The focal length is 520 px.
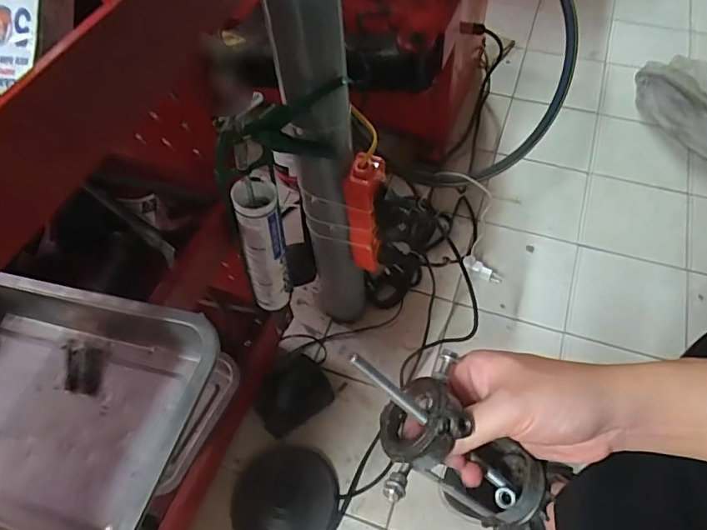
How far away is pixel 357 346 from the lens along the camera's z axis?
0.92m

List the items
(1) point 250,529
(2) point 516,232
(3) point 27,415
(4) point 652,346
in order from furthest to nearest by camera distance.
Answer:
(2) point 516,232, (4) point 652,346, (1) point 250,529, (3) point 27,415

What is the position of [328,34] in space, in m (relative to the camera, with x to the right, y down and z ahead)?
(-0.025, -0.226, 0.506)

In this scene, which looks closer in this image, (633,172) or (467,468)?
(467,468)

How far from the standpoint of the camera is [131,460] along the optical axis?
42.1 cm

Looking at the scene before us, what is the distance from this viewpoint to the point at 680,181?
1.09 meters

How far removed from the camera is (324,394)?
842 mm

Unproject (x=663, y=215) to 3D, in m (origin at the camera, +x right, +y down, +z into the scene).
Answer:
(0.638, -0.102, 1.048)

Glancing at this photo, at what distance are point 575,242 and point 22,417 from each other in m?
0.95

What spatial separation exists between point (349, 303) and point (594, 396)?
0.66 m

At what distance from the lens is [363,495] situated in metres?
0.78

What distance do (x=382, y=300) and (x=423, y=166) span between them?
33.9 cm

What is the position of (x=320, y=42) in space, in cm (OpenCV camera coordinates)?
(-3.2, -22.0, 50.9)

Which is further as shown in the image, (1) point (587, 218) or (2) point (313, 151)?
(1) point (587, 218)

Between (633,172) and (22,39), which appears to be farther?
(633,172)

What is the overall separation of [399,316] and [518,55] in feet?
2.76

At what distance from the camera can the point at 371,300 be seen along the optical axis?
3.152 ft

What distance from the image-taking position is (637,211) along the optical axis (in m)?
1.06

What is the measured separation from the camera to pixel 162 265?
1.972 ft

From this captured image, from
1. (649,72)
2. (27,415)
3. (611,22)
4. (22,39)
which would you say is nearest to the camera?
(22,39)

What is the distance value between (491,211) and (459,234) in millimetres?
99

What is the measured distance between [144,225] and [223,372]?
0.29m

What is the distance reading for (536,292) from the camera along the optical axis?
96.6 cm
